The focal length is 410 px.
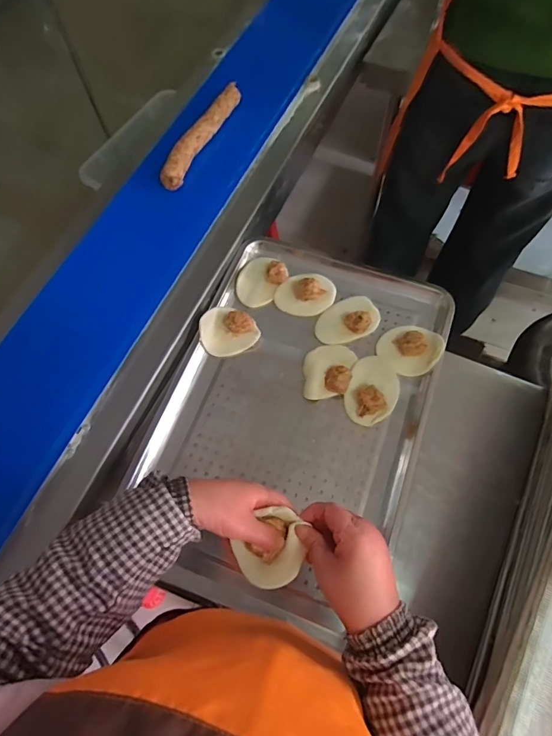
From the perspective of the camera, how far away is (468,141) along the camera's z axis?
78.2 centimetres

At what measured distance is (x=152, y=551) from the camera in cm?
34.2

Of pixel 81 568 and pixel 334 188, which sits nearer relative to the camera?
pixel 81 568

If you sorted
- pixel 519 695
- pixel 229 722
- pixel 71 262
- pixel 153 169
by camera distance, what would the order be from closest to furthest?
pixel 229 722 → pixel 519 695 → pixel 71 262 → pixel 153 169

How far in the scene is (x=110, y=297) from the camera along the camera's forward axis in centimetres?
72.2

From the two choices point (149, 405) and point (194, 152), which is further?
point (194, 152)

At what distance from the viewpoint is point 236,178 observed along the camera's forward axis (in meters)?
0.790

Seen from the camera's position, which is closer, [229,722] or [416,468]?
[229,722]

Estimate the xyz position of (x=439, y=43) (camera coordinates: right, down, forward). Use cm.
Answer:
(29.0, -57.4, 74.0)

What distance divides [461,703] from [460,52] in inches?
35.89

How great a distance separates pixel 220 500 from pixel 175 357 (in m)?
0.340

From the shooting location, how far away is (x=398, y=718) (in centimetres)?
29.2

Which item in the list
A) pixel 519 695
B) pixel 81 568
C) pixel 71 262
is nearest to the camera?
pixel 81 568

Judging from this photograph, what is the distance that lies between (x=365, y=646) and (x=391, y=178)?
3.295 feet

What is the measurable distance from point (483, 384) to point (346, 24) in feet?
3.077

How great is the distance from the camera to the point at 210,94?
34.60 inches

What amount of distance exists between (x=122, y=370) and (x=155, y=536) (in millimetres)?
355

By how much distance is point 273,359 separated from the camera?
2.229 ft

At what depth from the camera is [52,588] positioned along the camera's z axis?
1.015 ft

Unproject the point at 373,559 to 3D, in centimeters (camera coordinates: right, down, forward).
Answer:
(8.5, 16.6, 34.3)

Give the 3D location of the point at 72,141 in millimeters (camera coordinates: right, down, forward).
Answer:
(-574, -639, 1183)

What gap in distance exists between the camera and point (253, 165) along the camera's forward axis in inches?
31.87

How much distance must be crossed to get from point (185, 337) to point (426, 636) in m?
0.521
